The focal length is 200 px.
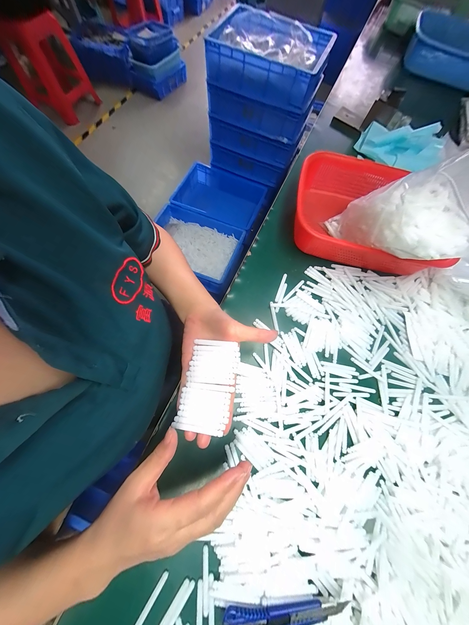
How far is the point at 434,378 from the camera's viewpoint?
1.110ft

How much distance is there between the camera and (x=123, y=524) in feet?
0.569

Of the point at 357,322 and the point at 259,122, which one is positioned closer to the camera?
the point at 357,322

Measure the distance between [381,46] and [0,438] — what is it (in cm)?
136.7

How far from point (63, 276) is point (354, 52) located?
3.494 feet

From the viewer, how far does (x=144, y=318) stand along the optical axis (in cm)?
22.4

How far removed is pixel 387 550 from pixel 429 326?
1.085ft

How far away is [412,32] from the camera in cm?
62.7

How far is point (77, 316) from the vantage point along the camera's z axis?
0.173 m

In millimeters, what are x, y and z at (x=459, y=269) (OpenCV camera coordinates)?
(391, -74, 355)

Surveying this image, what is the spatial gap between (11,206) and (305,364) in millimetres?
363

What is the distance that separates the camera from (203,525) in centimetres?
17.7

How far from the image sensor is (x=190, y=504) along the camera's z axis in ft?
0.566

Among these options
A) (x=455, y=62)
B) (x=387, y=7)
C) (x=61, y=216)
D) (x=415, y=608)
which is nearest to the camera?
(x=61, y=216)

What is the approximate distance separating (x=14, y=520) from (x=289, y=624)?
29.9 centimetres

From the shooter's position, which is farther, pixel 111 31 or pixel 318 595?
pixel 111 31

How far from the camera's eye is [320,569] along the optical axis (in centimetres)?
24.8

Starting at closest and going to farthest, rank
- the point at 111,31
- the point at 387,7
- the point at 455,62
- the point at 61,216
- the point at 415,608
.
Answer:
the point at 61,216, the point at 415,608, the point at 455,62, the point at 387,7, the point at 111,31

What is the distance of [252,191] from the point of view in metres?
1.081

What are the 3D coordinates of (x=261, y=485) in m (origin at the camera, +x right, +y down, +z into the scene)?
(0.036, 0.231, 0.272)

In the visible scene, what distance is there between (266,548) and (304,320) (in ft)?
1.005

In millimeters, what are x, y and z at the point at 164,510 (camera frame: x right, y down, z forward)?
(-59, 167, 172)
